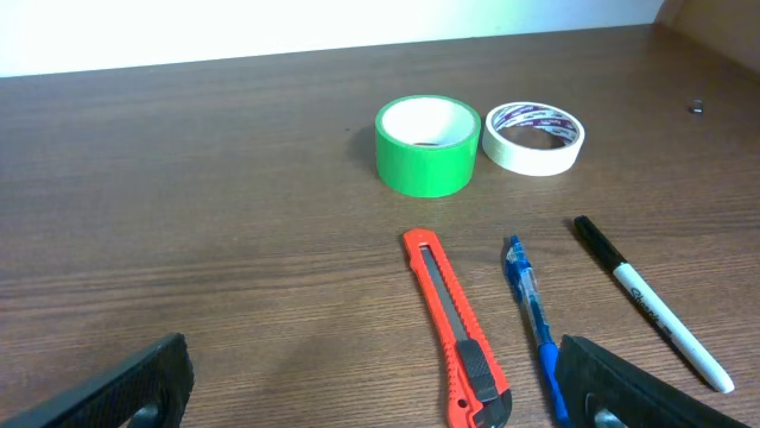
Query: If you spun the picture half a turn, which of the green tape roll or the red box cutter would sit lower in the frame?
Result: The green tape roll.
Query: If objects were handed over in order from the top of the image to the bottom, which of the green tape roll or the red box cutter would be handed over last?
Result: The red box cutter.
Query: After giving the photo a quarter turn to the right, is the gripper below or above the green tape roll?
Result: Above.
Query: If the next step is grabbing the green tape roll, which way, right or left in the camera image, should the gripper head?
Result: Right.
